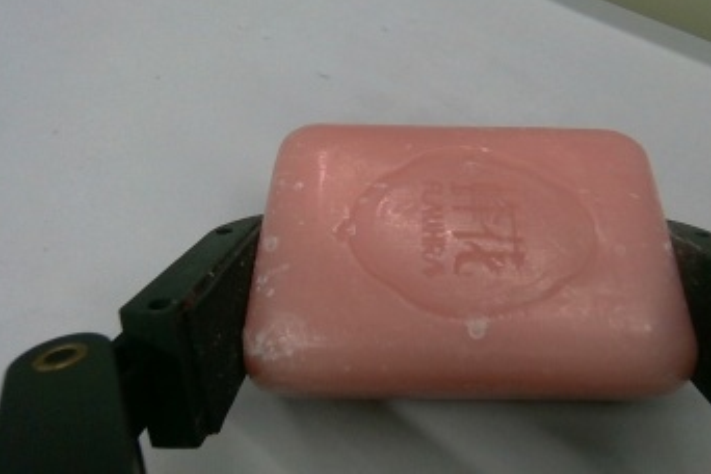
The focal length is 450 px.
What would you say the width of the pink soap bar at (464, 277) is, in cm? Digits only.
4.8

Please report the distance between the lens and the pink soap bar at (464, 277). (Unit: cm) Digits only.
7.3

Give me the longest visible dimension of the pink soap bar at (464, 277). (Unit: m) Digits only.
0.072

